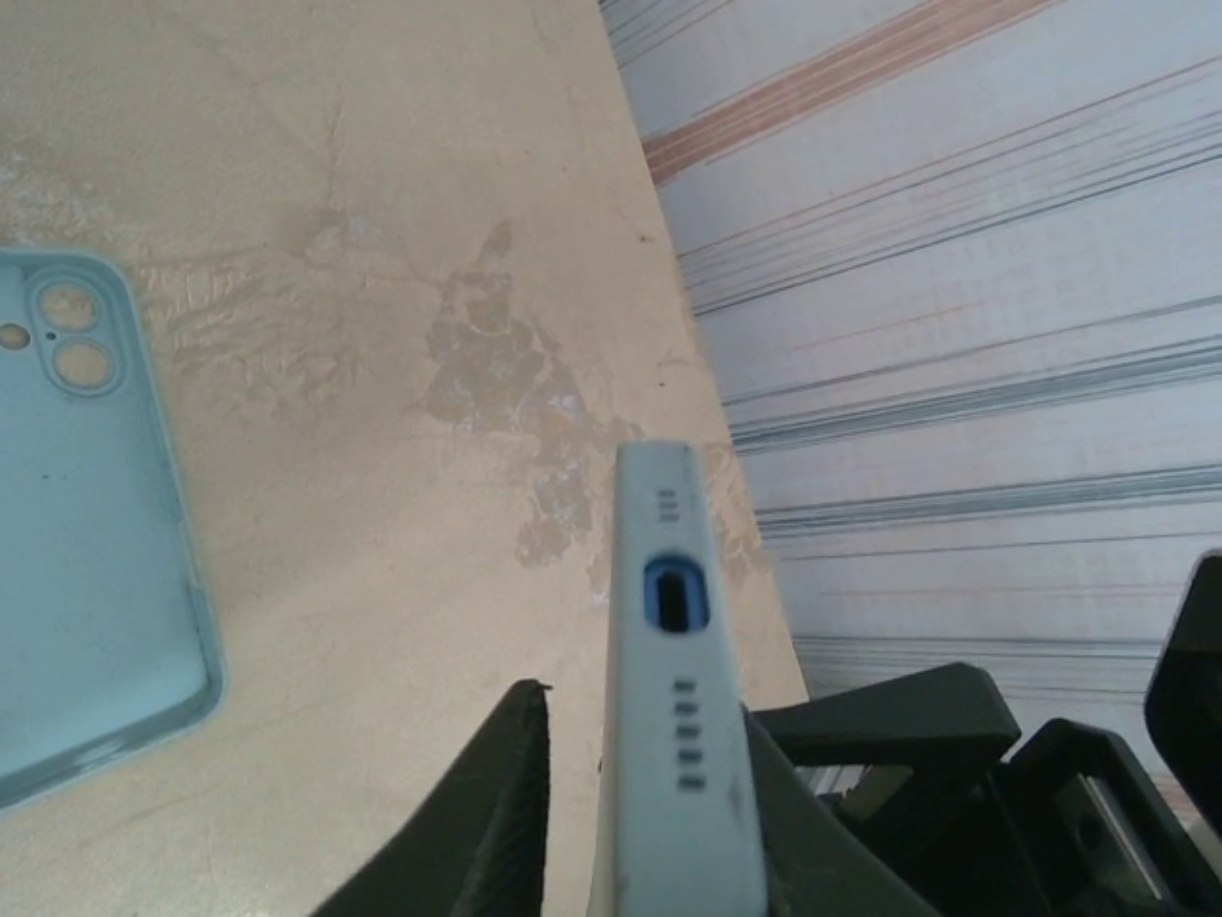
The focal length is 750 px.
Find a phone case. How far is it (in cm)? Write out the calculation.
Position in the image: (111, 667)
Edge pixels: (111, 264), (111, 761)
Size in pixels = 761 - 264 = 497 px
Physical size ≈ 15.0 cm
Depth = focal length · physical size / size in pixels = 750 · 15.0 / 497 = 22.6 cm
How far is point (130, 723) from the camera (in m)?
0.222
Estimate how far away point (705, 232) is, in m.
0.556
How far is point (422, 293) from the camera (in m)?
0.333
